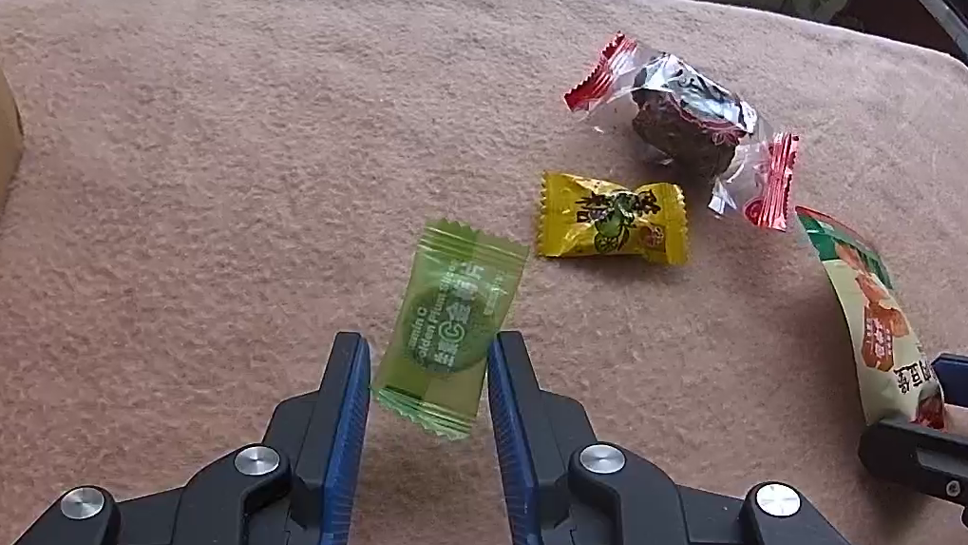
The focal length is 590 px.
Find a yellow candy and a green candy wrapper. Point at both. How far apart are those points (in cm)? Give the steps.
Yellow candy: pixel (612, 221), depth: about 17.0 cm
Green candy wrapper: pixel (452, 328), depth: about 12.4 cm
Offset in the image plane: about 5.4 cm
Depth offset = 17.0 - 12.4 = 4.6 cm
Straight-line distance = sqrt(offset in the image plane^2 + depth offset^2) = sqrt(5.4^2 + 4.6^2) = 7.1 cm
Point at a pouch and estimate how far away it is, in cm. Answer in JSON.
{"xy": [873, 319], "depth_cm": 13.4}
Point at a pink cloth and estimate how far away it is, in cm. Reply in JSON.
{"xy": [251, 138], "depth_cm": 18.0}
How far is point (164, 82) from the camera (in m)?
0.19
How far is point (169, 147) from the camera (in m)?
0.17
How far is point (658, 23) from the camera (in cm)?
25.8
